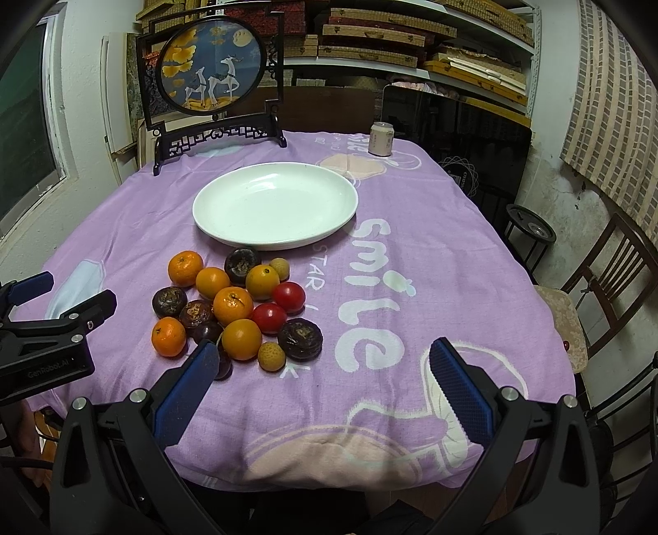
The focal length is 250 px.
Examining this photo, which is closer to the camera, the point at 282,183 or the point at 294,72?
the point at 282,183

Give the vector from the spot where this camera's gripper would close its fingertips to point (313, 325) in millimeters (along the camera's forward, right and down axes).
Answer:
(95, -12, 15)

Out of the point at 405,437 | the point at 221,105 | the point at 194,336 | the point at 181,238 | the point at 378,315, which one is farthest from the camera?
the point at 221,105

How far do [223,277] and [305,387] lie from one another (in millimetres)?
140

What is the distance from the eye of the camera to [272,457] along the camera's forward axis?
0.485 ft

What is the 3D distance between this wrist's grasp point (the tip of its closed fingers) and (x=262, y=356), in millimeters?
95

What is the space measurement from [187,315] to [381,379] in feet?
0.63

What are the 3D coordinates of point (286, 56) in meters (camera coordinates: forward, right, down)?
(0.970, -0.210, -1.115)

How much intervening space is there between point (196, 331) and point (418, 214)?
0.37m

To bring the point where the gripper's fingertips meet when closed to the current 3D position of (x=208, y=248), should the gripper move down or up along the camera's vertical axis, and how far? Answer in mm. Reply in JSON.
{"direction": "up", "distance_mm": 65}

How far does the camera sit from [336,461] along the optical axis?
0.15 metres

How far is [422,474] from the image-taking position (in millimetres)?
138

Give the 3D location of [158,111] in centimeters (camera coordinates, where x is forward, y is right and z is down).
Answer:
(50.2, -48.1, -45.2)

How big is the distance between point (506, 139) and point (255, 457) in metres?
1.70

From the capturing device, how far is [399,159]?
60.2 centimetres

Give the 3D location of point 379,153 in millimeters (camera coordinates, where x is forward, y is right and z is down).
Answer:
(624, 145, -311)

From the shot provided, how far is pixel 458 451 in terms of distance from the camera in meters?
0.15

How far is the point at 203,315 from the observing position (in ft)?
0.73

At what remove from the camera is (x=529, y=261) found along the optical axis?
116.7cm

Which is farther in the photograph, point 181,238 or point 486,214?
point 486,214

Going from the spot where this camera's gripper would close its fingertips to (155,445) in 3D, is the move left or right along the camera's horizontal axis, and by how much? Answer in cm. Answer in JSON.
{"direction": "left", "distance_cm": 4.5}

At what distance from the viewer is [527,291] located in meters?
0.27

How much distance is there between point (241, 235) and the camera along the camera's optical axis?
1.100 ft

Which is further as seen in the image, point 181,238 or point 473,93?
point 473,93

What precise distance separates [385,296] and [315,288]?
78mm

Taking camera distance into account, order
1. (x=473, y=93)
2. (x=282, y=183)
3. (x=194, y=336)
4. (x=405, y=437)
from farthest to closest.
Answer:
1. (x=473, y=93)
2. (x=282, y=183)
3. (x=194, y=336)
4. (x=405, y=437)

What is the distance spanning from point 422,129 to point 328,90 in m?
0.54
